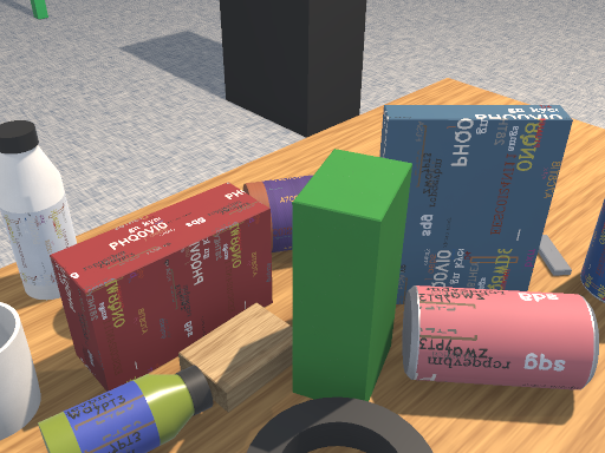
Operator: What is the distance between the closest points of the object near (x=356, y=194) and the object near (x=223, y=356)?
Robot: 0.6 centimetres
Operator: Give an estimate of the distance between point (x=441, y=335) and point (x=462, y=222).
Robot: 10.1 centimetres
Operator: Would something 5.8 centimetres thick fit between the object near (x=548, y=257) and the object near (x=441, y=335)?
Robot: yes
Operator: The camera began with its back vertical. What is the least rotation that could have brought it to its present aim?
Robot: 34 deg
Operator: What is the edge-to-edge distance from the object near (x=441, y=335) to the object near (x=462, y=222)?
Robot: 3.4 centimetres
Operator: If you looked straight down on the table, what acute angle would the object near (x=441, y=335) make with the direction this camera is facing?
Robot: 86 deg
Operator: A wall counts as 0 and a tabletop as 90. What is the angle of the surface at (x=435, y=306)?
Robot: 77 deg
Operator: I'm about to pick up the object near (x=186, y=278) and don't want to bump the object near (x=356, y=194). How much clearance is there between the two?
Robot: 5.3 centimetres
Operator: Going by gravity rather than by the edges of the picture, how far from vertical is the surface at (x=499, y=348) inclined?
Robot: 30 deg
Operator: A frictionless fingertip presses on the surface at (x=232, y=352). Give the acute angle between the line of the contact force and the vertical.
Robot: 0 deg
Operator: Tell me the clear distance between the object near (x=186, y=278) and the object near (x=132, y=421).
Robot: 2.5 centimetres
